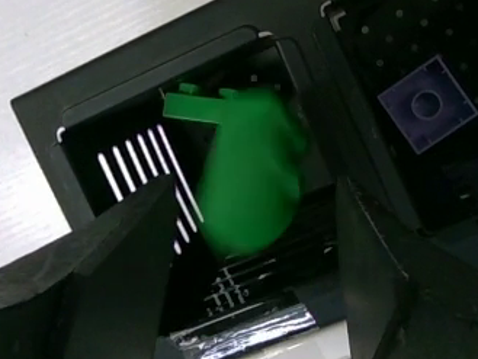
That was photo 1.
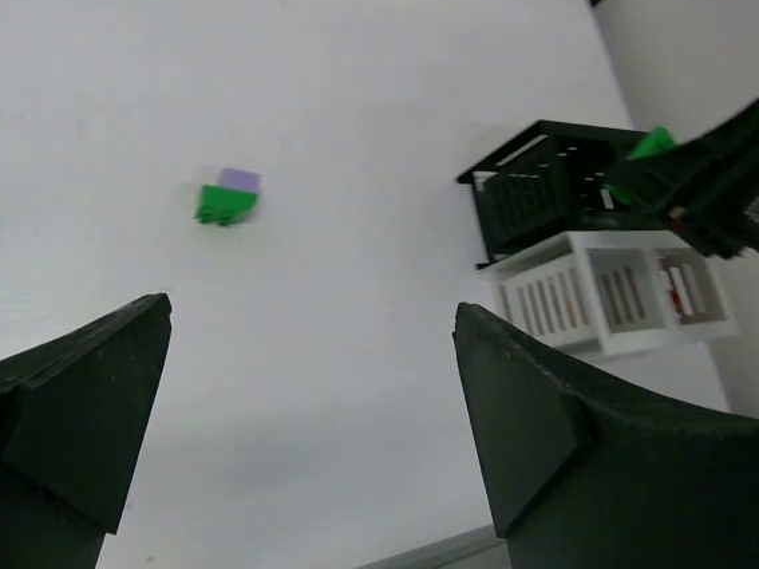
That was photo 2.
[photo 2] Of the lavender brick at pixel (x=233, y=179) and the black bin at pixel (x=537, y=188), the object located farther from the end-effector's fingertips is the black bin.
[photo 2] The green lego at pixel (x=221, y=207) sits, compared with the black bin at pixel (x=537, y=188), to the left in the photo.
